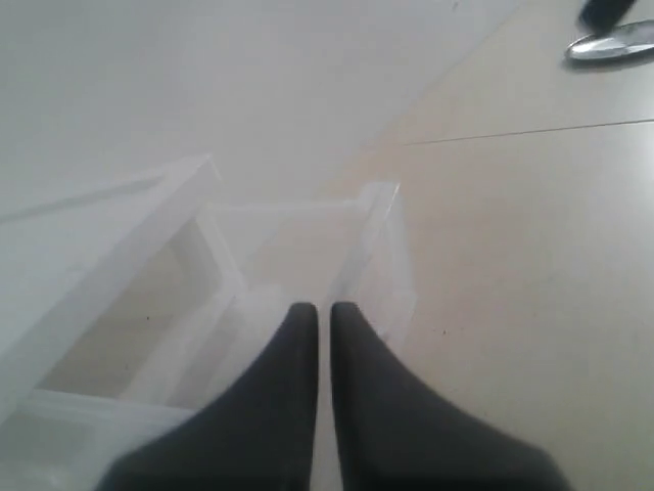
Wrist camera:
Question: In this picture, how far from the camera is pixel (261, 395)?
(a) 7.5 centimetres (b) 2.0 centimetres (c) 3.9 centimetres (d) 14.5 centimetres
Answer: a

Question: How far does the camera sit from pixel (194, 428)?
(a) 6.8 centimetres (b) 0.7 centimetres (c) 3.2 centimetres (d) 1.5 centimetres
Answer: a

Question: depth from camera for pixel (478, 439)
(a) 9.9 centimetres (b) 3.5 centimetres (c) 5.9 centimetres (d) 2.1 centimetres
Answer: c

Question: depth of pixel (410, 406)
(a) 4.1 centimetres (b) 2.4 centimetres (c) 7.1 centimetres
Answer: c

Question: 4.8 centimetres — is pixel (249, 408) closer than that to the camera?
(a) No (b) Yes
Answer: a

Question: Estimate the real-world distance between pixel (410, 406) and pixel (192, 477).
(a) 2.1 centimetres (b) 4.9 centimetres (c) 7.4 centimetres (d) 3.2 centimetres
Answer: d

